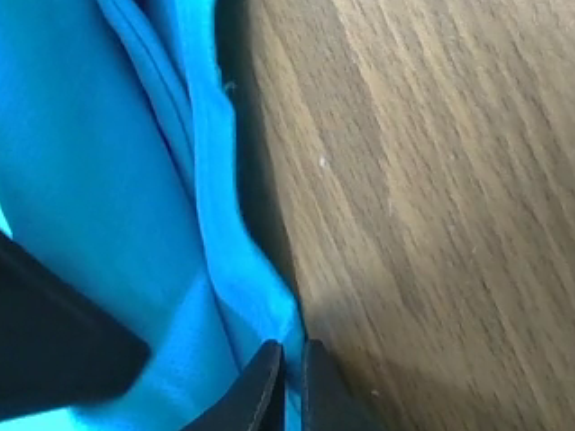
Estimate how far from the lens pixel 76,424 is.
Around 15.0 cm.
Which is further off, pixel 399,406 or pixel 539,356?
Pixel 399,406.
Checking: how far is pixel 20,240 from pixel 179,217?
Around 3.4 cm.
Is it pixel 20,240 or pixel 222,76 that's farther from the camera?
Pixel 222,76.
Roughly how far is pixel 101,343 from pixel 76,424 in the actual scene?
Around 2.0 cm.
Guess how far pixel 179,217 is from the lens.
Around 16.2 cm.
